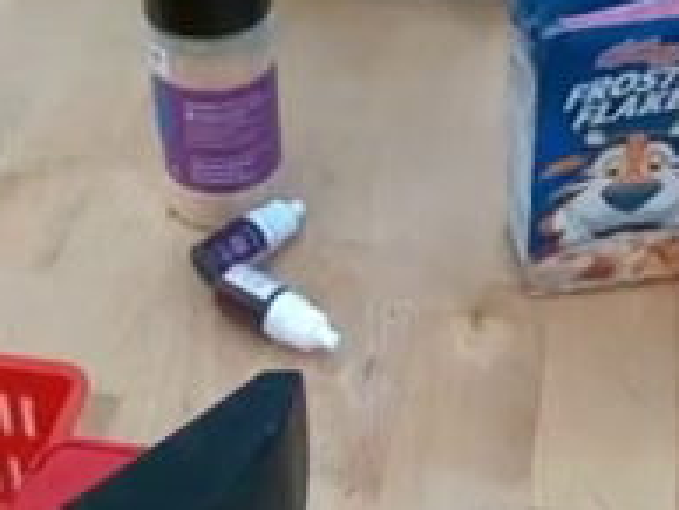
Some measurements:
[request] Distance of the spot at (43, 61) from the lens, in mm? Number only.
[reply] 536
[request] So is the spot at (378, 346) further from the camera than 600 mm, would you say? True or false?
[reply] False.
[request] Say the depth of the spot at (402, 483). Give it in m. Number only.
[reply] 0.369
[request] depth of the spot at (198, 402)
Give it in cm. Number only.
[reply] 39.5
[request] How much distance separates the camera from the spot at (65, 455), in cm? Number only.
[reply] 28.1
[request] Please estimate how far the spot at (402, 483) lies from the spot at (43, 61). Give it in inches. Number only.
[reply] 11.1
